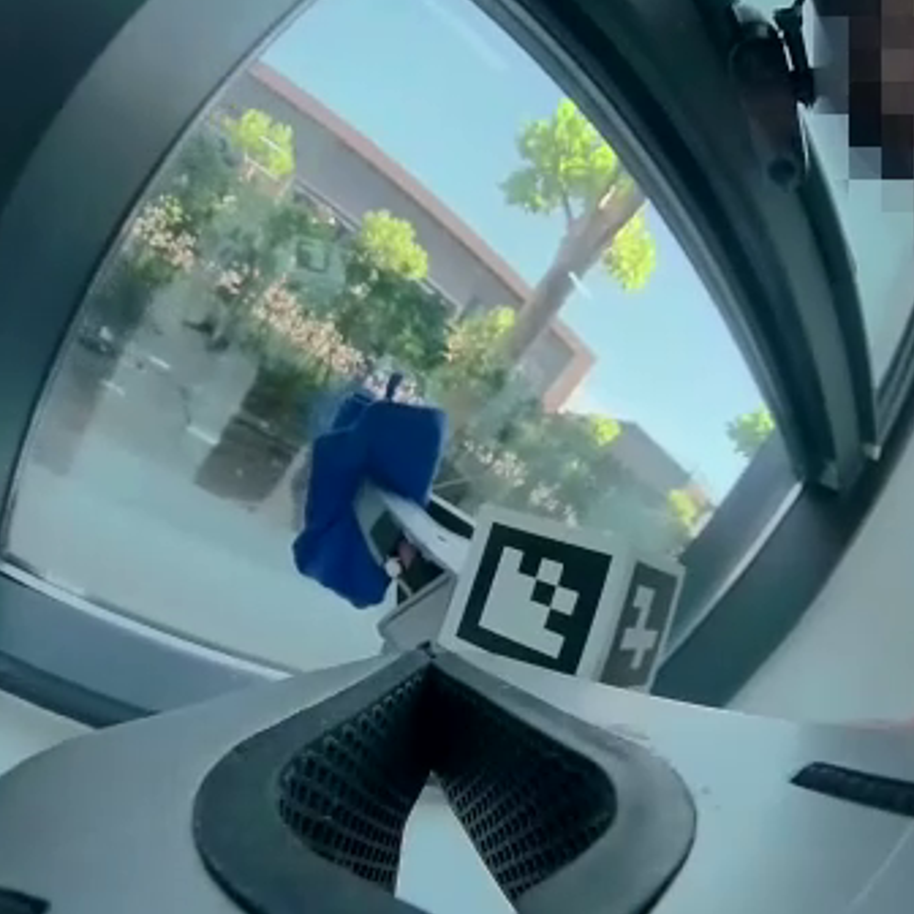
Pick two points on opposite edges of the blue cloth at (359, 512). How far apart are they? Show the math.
Actual size ≈ 13.8 cm
Edges: (338, 594), (391, 394)
Size in the image = √((391 − 338)² + (594 − 394)²) = 207 px
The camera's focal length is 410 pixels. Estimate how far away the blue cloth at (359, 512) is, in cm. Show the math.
Depth = focal length × actual size / size in the image = 410 × 13.8 / 207 = 27.3 cm
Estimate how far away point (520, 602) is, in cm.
14.8
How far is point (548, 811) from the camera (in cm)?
6.3
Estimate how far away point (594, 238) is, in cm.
33.2
